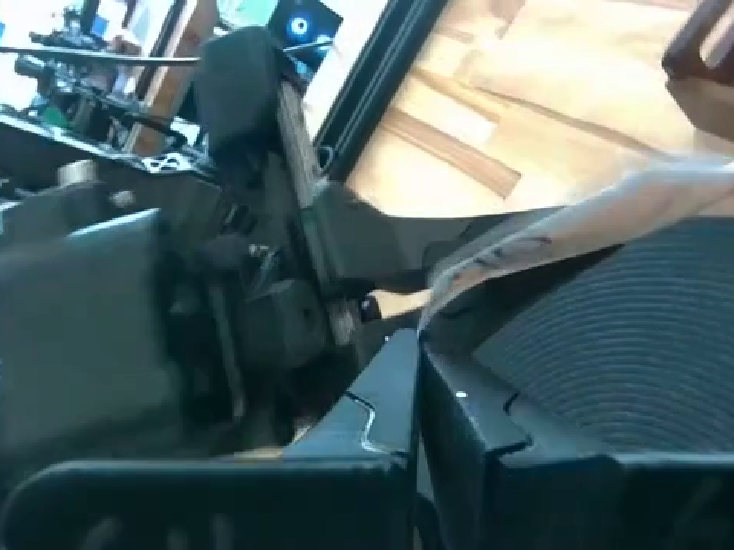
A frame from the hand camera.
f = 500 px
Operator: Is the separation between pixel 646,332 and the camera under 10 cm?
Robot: no
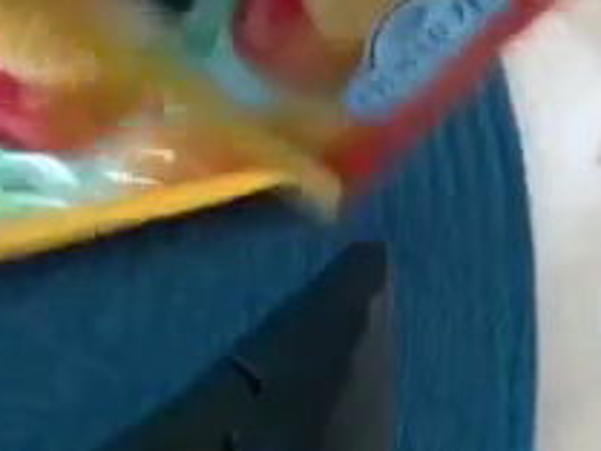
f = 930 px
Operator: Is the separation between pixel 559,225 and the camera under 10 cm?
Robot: no
